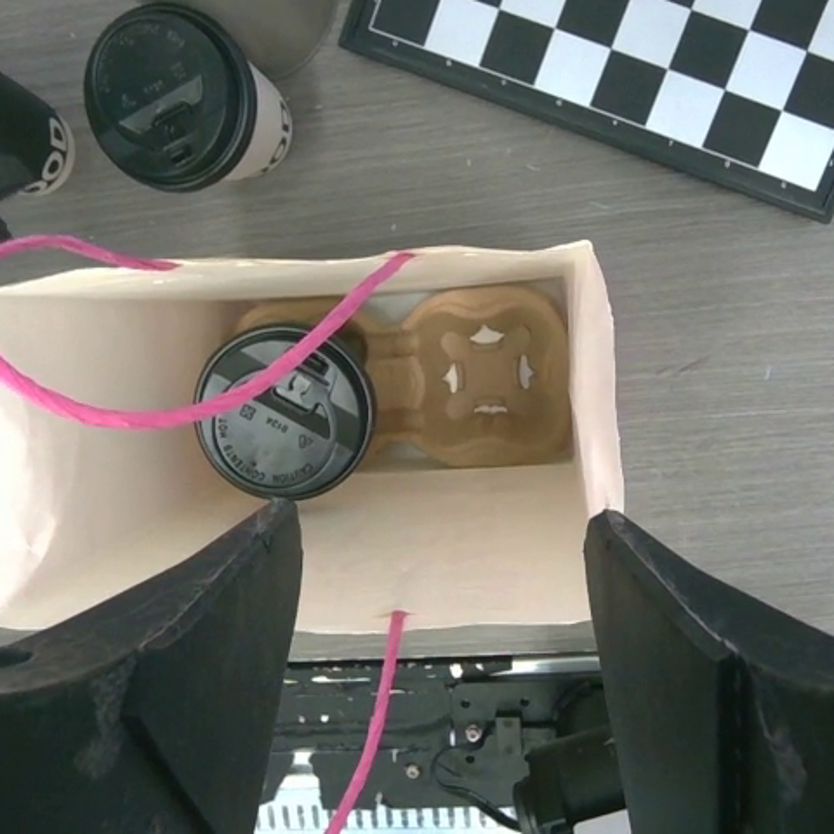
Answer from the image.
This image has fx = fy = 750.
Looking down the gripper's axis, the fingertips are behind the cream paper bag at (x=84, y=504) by nine centimetres.
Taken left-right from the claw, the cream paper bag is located fifteen centimetres left.
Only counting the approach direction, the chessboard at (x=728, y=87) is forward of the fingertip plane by thirty-five centimetres.
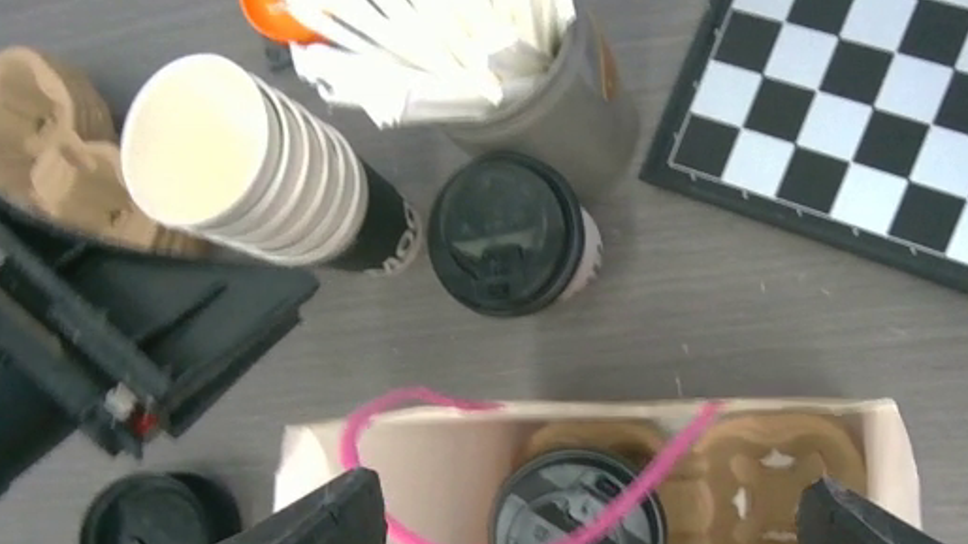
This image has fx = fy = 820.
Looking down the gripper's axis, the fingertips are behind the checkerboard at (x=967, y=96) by thirty-six centimetres.
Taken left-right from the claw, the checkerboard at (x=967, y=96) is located twenty-two centimetres right.
